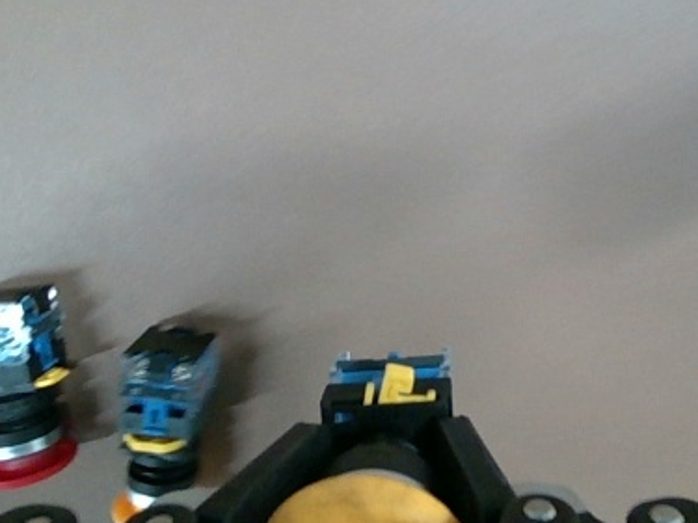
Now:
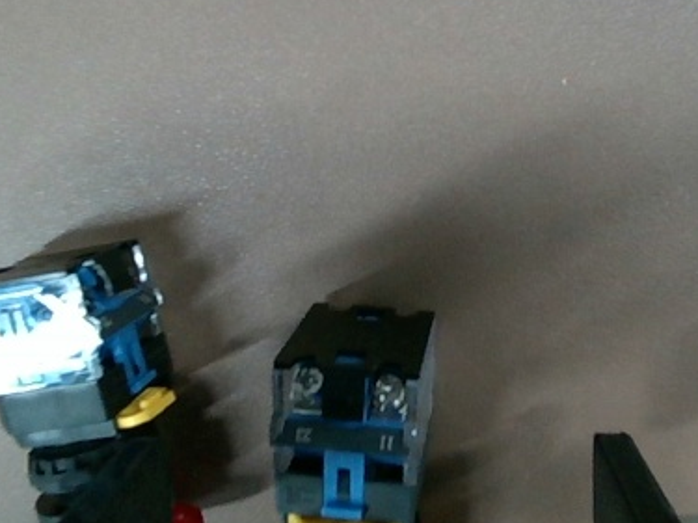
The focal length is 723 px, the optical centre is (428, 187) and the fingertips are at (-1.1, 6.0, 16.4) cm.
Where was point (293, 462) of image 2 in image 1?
[129, 406]
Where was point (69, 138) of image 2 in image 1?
[17, 225]
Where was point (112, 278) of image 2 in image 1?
[39, 305]
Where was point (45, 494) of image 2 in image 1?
out of view
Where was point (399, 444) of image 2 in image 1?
[184, 398]
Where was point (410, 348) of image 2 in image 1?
[196, 350]
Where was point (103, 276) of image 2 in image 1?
[34, 304]
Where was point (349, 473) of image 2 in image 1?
[158, 412]
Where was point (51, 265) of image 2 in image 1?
[5, 296]
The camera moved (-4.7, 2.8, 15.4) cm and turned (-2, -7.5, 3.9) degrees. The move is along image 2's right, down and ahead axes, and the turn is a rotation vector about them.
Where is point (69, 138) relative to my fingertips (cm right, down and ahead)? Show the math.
In image 1: (17, 225)
Lens distortion: small
With the camera's turn undone = (17, 225) rotated by (2, 7.5, -3.9) degrees = (137, 221)
Disparity in y = 221 - 138 = 83 px
Pixels from centre = 221 - 187 = 34 px
Depth = (focal length × move down - pixels from centre × move ahead) / disparity = (723 × 2.8 - 34 × 15.4) / 83 = (2024.4 - 523.6) / 83 = 1500.8 / 83 = 18.1 cm
Right of the camera = (x - centre x) × depth / focal length = (69 - 428) × 18.1 / 723 = -9.0 cm
Down from the camera = (y - centre y) × depth / focal length = (138 - 187) × 18.1 / 723 = -1.2 cm
From the fingertips = (right, down, depth) - fingertips = (-9.0, -1.2, 18.1) - (-1.1, 6.0, 16.4) = (-7.9, -7.2, 1.7) cm
Is that point where the fingertips would close? no
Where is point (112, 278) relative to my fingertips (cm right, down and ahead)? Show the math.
In image 1: (39, 305)
Lens distortion: too large to triangulate
Estimated depth ≈ 16.2 cm
Right of the camera = (x - centre x) × depth / focal length = (112 - 428) × 16.2 / 723 = -7.1 cm
Down from the camera = (y - centre y) × depth / focal length = (278 - 187) × 16.2 / 723 = 2.0 cm
From the fingertips = (right, down, depth) - fingertips = (-7.1, 2.0, 16.2) - (-1.1, 6.0, 16.4) = (-6.0, -4.0, -0.2) cm
Is that point where the fingertips would close? no
